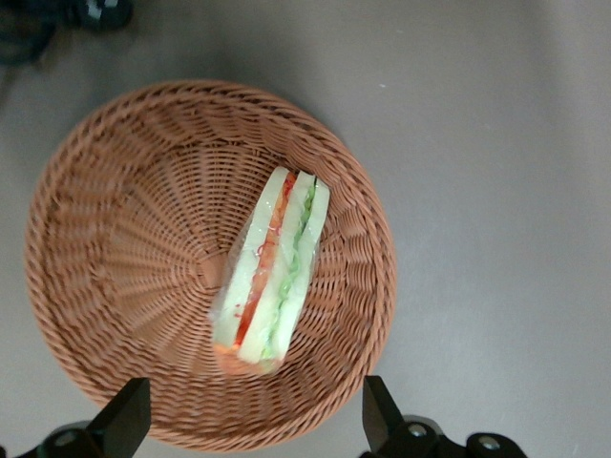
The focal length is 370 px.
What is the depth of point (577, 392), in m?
0.33
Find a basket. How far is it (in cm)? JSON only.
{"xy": [124, 239], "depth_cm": 30.5}
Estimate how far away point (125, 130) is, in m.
0.27
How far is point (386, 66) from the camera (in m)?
0.30
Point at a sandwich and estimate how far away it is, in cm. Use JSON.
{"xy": [272, 273], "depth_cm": 25.2}
